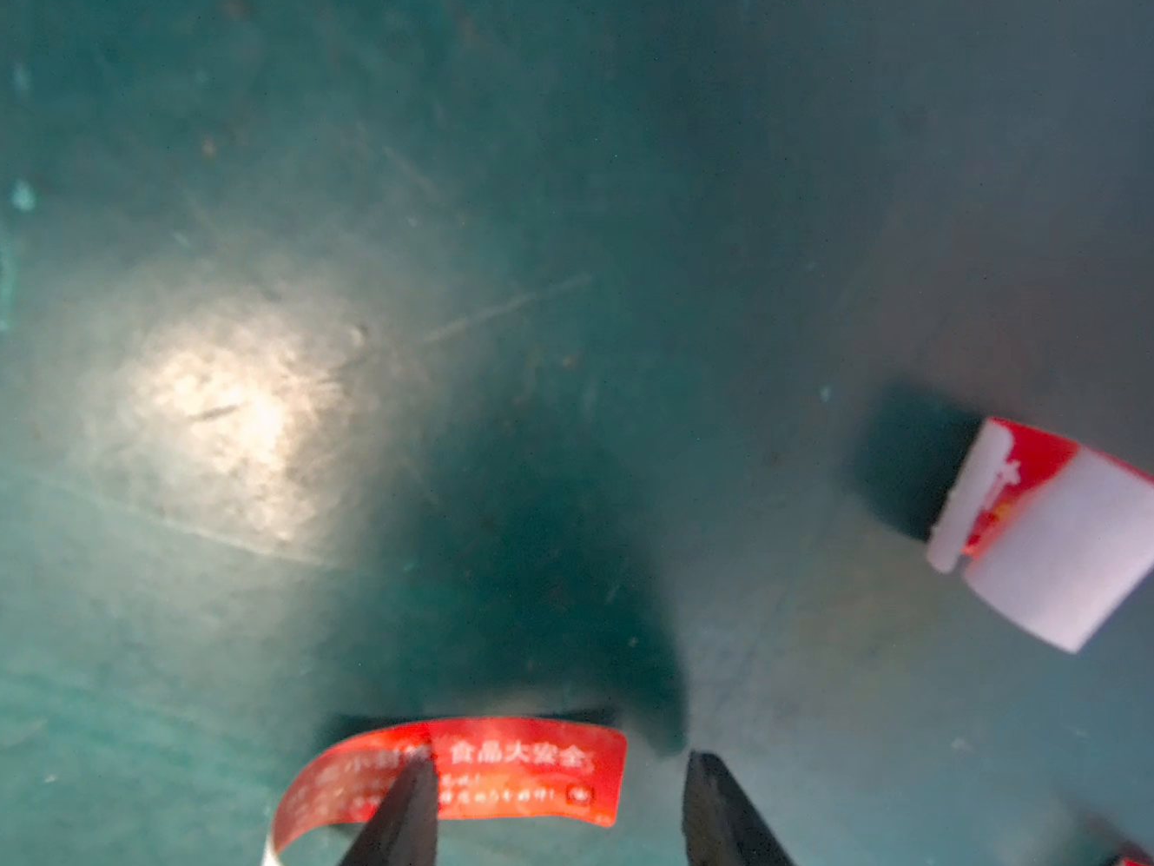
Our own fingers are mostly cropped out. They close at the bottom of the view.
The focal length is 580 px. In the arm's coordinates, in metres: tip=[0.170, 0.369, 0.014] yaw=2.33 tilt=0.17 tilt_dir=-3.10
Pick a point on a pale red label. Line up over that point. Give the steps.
Pale red label: pixel (517, 766)
Spot straight below the gripper: (553, 799)
Gap right in the picture ~ -0.006 m
Gap up in the picture ~ 0.007 m
Picture right, in the arm's axes = (cos(yaw), sin(yaw)) = (cos(2.33), sin(2.33)) = (-0.688, 0.725)
Picture up, in the arm's axes = (-sin(yaw), cos(yaw)) = (-0.725, -0.688)
Move = gap right * picture right + gap up * picture up = -0.006 * (-0.688, 0.725) + 0.007 * (-0.725, -0.688) = (-0.001, -0.009) m
New position = tip + move = (0.170, 0.369) + (-0.001, -0.009) = (0.169, 0.360) m
Length of the move = sqrt((-0.001)**2 + (-0.009)**2) = 0.009 m
Lined up already (within 0.02 m)? 0.009 < 0.02, so yes
